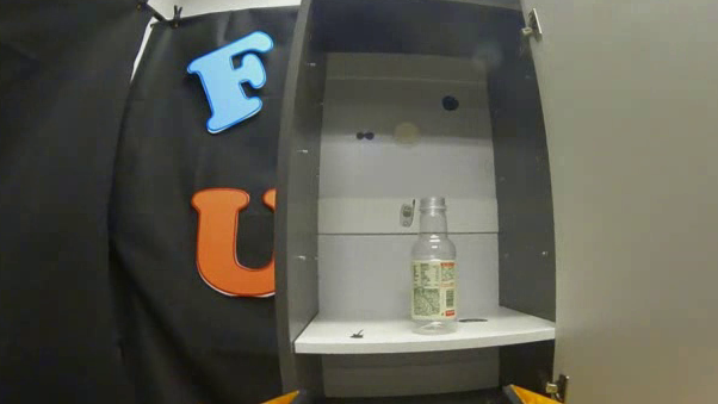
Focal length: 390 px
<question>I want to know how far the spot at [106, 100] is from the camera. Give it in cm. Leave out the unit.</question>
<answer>84</answer>
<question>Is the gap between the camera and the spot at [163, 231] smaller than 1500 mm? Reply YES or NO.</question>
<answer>YES</answer>
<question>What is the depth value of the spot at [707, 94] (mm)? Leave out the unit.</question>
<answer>184</answer>
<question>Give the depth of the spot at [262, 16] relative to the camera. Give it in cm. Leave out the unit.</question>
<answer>107</answer>
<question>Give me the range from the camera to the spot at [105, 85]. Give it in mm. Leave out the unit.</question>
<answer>834</answer>
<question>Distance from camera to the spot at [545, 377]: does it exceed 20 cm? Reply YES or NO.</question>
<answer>YES</answer>
